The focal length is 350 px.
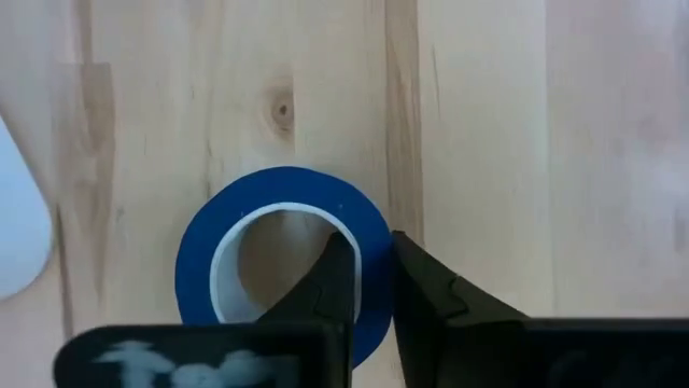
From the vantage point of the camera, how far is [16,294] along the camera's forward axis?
12.6 cm

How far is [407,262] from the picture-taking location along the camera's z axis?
0.271 feet

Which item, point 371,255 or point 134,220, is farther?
point 134,220

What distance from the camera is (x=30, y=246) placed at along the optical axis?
12.2 centimetres

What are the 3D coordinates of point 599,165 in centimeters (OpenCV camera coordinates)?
(9.1, -1.0, 12.4)

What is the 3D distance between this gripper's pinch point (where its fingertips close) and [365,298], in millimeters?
18

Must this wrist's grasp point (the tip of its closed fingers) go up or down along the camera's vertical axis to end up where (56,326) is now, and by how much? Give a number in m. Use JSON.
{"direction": "down", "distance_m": 0.030}

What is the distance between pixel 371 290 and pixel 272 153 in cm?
6.0

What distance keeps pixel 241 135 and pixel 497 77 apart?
0.306ft

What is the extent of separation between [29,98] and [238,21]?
81 millimetres

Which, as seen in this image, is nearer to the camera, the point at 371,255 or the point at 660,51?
the point at 371,255

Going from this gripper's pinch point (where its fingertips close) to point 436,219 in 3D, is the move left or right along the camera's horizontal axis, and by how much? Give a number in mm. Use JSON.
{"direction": "right", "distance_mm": 23}

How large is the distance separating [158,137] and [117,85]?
0.024 meters

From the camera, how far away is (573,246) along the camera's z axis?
12.4 cm

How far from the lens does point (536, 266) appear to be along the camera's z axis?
4.88 inches

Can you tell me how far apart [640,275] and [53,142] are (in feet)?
0.710

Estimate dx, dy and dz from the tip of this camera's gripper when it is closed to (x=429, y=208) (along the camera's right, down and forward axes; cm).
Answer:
(2.0, -1.3, 1.5)

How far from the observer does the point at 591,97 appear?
123 mm

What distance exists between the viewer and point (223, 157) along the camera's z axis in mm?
125

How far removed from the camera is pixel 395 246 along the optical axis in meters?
0.095

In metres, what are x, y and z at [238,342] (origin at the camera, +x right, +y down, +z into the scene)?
(-0.010, 0.015, 0.035)

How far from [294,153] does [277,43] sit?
0.130ft

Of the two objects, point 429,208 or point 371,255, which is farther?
point 429,208

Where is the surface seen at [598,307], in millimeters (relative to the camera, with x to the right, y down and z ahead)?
(92, 41, 124)

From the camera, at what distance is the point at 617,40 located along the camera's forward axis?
0.123 m
